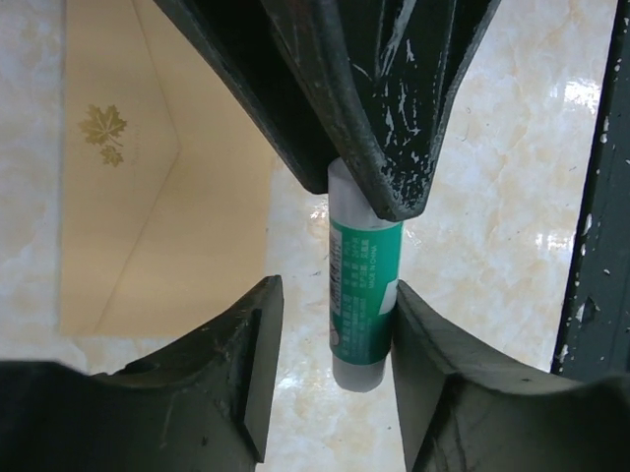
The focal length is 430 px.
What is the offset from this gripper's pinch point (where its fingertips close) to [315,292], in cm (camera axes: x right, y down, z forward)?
(-0.6, 1.6, 11.4)

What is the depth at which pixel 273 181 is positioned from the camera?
9.85 inches

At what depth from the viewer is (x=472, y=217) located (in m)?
0.272

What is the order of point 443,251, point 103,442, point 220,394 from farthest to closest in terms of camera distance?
point 443,251, point 220,394, point 103,442

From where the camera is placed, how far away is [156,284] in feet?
0.813

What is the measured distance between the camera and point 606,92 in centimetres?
27.3

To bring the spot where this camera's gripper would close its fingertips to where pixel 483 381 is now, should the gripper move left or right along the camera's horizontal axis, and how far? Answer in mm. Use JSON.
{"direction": "right", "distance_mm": 19}

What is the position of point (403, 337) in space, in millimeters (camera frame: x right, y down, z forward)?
(20, 24, 98)

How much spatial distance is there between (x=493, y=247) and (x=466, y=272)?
2.5cm

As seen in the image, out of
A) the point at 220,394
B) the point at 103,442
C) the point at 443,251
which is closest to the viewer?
the point at 103,442

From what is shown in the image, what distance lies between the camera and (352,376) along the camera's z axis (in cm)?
12.7

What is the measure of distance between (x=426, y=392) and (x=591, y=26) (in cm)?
29.8

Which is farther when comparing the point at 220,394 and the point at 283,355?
the point at 283,355

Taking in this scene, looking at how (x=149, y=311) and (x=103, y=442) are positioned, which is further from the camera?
(x=149, y=311)

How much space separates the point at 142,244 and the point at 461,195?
0.640ft

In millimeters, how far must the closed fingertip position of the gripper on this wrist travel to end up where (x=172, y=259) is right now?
131

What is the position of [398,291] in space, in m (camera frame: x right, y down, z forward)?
(0.025, 0.016, 0.125)

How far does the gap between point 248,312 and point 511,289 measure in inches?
9.09

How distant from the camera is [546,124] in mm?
270

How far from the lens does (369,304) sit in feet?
0.371

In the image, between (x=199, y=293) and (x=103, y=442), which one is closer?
(x=103, y=442)

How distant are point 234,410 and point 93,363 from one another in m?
0.213

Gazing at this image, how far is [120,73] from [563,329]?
327 millimetres

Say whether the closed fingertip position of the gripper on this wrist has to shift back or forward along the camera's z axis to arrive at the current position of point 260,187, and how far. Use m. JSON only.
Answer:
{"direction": "forward", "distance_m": 0.100}

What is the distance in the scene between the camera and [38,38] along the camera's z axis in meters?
0.223

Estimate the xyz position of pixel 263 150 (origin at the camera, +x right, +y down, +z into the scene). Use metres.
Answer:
(-0.030, -0.049, 0.246)

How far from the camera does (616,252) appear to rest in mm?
290
